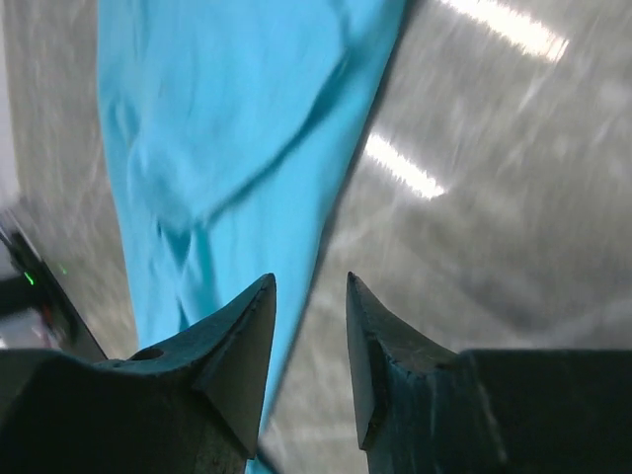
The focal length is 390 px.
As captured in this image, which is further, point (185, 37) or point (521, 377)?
point (185, 37)

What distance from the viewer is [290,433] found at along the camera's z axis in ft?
0.895

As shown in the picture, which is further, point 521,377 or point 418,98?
point 418,98

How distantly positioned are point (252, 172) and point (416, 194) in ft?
0.288

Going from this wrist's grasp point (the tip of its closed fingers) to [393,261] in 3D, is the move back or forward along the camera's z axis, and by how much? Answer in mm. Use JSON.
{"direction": "forward", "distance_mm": 32}

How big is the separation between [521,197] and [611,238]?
3.0cm

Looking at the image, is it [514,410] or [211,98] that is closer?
[514,410]

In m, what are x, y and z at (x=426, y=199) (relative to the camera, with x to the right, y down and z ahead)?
(0.043, -0.015, 0.163)

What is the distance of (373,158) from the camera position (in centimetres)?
17.3

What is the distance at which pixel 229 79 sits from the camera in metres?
0.201

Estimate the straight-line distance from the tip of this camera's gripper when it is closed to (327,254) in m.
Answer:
0.057

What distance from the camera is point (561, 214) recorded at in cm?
13.3

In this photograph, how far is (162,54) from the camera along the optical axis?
229 millimetres

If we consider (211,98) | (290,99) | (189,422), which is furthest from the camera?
(211,98)

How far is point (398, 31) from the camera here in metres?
0.150

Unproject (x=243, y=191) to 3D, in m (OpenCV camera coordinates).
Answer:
(-0.046, -0.025, 0.221)

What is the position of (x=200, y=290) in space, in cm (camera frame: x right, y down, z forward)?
(-8.6, 3.9, 27.3)

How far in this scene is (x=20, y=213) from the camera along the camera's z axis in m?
0.559

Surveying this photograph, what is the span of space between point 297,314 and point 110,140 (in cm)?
20.2

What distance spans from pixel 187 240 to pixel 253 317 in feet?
0.579

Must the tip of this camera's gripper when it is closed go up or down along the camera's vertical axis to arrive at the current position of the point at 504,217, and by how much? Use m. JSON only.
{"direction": "up", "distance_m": 0.025}

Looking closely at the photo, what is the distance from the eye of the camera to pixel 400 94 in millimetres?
157

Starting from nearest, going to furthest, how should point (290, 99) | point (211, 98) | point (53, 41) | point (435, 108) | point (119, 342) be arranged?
point (435, 108)
point (290, 99)
point (211, 98)
point (53, 41)
point (119, 342)

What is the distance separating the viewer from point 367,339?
3.41 inches

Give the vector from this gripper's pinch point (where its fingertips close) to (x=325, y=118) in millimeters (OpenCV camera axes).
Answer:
(6, -69, 20)

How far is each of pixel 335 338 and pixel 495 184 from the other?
0.122 metres

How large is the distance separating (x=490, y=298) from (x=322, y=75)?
0.375ft
